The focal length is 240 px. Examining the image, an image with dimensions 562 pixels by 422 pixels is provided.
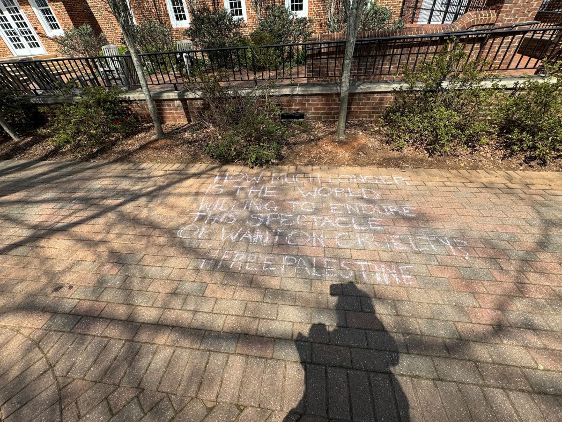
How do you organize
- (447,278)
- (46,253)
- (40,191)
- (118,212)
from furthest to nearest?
(40,191), (118,212), (46,253), (447,278)

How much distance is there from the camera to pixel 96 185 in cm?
488

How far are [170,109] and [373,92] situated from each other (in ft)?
17.6

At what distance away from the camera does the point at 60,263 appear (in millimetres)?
3248

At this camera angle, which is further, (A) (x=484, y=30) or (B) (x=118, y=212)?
(A) (x=484, y=30)

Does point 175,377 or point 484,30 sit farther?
point 484,30

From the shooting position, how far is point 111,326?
252 cm

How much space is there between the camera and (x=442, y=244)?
3168mm

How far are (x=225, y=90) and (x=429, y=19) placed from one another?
12.2 meters

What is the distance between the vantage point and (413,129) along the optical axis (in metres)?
5.14

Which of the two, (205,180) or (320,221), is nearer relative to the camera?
(320,221)

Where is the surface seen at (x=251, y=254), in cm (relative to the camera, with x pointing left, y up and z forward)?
(39, -57, 318)

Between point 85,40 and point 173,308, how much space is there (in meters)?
17.5

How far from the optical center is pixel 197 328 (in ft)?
8.00

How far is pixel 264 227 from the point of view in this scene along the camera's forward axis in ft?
11.7

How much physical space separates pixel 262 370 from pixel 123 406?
1.16 m

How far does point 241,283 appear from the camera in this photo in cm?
282

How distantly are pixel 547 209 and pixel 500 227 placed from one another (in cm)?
97

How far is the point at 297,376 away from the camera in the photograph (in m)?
2.08

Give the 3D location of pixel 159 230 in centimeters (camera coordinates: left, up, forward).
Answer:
(183, -30, 362)

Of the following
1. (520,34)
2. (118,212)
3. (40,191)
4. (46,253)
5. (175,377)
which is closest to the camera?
(175,377)

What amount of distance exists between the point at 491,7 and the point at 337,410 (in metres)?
10.4

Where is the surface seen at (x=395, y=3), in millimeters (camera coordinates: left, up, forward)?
(-5631, 10150, 11820)
